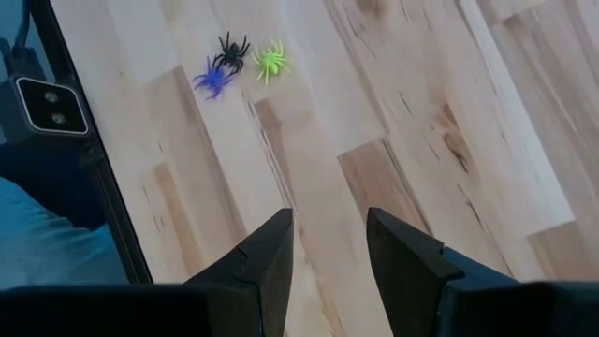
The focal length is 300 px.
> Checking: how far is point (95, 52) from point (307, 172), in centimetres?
21.7 centimetres
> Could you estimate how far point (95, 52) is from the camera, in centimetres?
26.7 centimetres
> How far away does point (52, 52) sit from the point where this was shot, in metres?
0.272 metres
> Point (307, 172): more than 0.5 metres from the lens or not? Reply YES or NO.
NO
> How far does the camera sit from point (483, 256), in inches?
8.4 inches
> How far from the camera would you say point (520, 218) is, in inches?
8.3 inches
